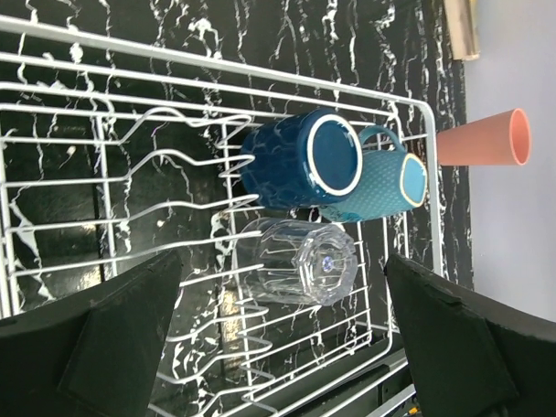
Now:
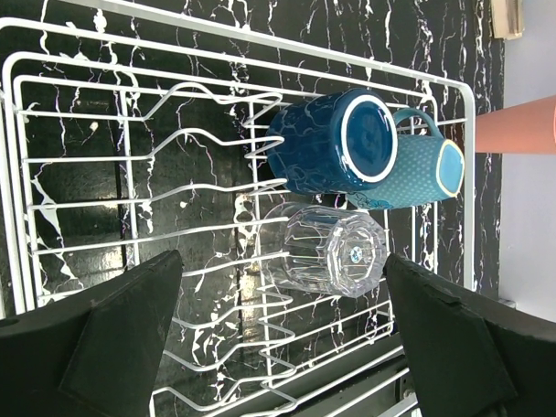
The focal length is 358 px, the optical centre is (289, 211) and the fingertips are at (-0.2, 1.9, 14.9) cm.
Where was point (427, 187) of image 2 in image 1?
[393, 198]
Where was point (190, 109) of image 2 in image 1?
[165, 132]
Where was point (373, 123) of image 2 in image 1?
[338, 140]
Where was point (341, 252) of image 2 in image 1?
[315, 264]
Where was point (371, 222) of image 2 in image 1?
[342, 233]
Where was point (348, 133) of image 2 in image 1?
[315, 150]
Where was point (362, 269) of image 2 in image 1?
[335, 279]
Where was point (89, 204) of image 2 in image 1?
[67, 225]
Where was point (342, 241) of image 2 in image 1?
[312, 252]
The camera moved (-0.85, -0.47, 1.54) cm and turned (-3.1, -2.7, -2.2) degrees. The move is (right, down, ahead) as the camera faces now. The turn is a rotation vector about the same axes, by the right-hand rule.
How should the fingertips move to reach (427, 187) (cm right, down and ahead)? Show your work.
Same point in image 1: (393, 198)
Lens distortion: small, but the parallax is too slight for a reliable depth
Depth ≈ 32.7 cm
Right of the camera = (x − centre x) × depth ÷ focal length = (427 − 289) × 32.7 ÷ 358 = 12.6 cm
Down from the camera = (y − centre y) × depth ÷ focal length = (187 − 211) × 32.7 ÷ 358 = -2.2 cm
Offset = (right, down, depth) − fingertips = (12.6, -2.2, 32.7) − (-0.2, 1.9, 14.9) = (12.8, -4.1, 17.8) cm
Would the fingertips close on that exact spot? no
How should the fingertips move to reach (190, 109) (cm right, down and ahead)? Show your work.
Same point in image 1: (165, 132)
Lens distortion: small
With the camera's turn undone = (165, 132) rotated by (3.1, 2.7, 2.2) degrees = (186, 108)
Parallax in x = 186 − 190 = -4 px, too small to triangulate
Depth ≈ 30.6 cm
Right of the camera = (x − centre x) × depth ÷ focal length = (190 − 289) × 30.6 ÷ 358 = -8.5 cm
Down from the camera = (y − centre y) × depth ÷ focal length = (109 − 211) × 30.6 ÷ 358 = -8.7 cm
Offset = (right, down, depth) − fingertips = (-8.5, -8.7, 30.6) − (-0.2, 1.9, 14.9) = (-8.3, -10.6, 15.7) cm
Would the fingertips close on that exact spot? no
